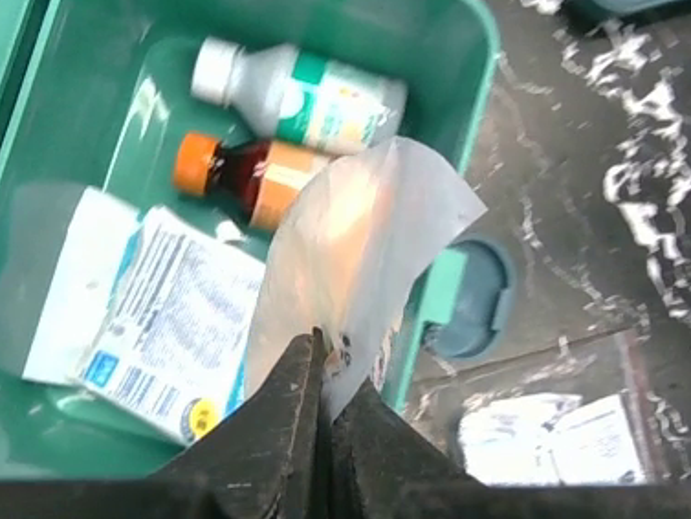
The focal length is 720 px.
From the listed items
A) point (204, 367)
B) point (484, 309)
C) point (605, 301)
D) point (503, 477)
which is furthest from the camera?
point (605, 301)

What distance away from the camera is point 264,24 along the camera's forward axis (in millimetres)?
329

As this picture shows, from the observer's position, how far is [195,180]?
334 millimetres

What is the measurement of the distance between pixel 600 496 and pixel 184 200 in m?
0.34

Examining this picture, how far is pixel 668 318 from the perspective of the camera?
39.7 cm

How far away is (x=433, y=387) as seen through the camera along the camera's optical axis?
1.235 feet

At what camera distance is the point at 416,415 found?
37.2 centimetres

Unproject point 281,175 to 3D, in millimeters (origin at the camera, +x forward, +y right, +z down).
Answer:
(328, -29, -38)

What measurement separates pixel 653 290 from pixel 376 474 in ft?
1.18

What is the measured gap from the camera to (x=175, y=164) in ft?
1.09

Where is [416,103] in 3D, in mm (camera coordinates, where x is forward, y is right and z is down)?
(346, 34, -74)

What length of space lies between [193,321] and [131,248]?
0.165 feet

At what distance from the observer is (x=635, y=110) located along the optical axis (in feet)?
1.32

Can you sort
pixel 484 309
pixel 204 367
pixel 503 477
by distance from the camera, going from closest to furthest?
pixel 484 309
pixel 204 367
pixel 503 477

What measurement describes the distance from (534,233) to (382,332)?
29.4 centimetres

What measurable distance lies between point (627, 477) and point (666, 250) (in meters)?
0.12

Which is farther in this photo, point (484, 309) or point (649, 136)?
point (649, 136)

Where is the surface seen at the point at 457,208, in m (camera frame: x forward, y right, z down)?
(0.108, 0.017, -0.008)

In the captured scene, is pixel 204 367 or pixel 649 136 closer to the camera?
pixel 204 367

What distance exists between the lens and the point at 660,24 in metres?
0.41

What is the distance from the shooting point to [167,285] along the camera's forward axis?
32.1 cm

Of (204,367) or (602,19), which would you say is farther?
(602,19)

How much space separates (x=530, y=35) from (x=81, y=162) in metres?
0.25
